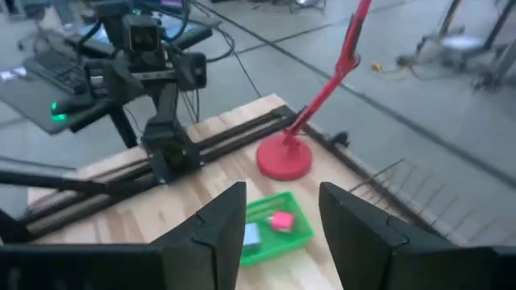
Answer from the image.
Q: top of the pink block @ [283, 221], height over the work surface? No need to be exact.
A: Its top is 4 cm up.
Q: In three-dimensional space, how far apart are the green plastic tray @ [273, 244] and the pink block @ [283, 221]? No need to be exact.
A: About 5 cm.
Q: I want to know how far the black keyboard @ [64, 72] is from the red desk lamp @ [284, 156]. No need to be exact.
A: About 92 cm.
